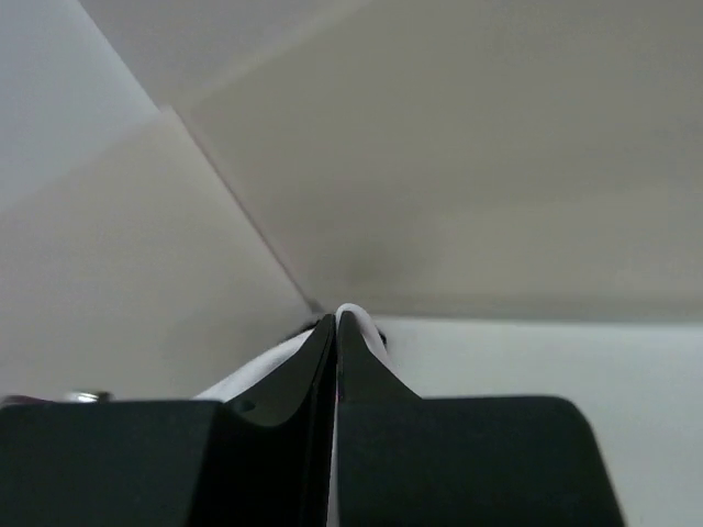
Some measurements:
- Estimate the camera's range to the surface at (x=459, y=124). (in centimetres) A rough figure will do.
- It's about 57 centimetres away.
